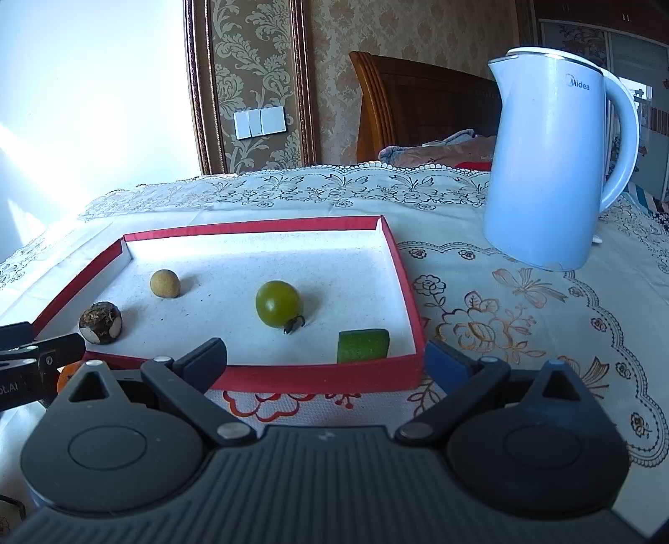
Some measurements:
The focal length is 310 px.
Estimate depth: point column 174, row 488. Spell it out. Answer: Four centimetres.
depth from camera for point column 525, row 328
Spell it out. Answer: Twenty centimetres.
what depth is point column 139, row 75 at
Spell it out. Answer: Sixty-eight centimetres.
Kindly provide the distance between point column 285, row 22 and point column 84, row 125. Spell it out. Answer: Seventy-two centimetres.
Please tell me the depth of point column 443, row 13 as seen from the camera. Spell it out. Answer: One hundred twenty centimetres.
Guess how far point column 285, row 22 is from the lens. Spell it out. Answer: Eighty centimetres.
Along the viewing direction, how far away is point column 142, row 308? Spell it out. Answer: Twenty-six centimetres.
distance from camera to point column 84, row 125? Spell it out. Answer: Sixty-five centimetres.
